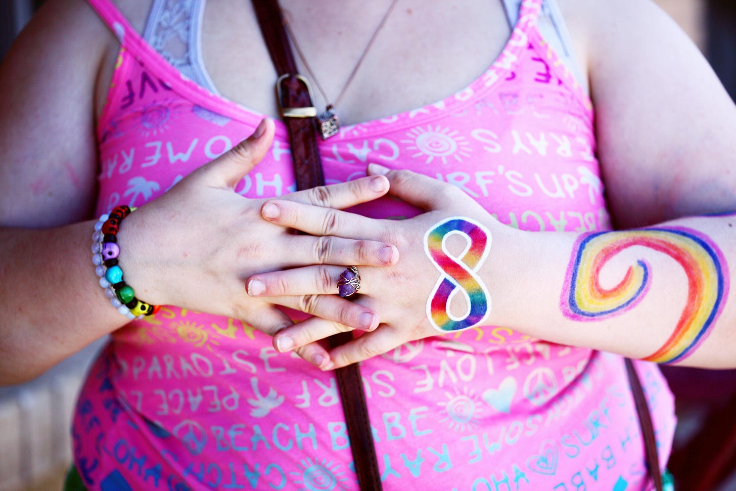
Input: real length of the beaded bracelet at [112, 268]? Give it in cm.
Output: 6.5 cm
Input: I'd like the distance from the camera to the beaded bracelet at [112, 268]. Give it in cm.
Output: 45.3 cm
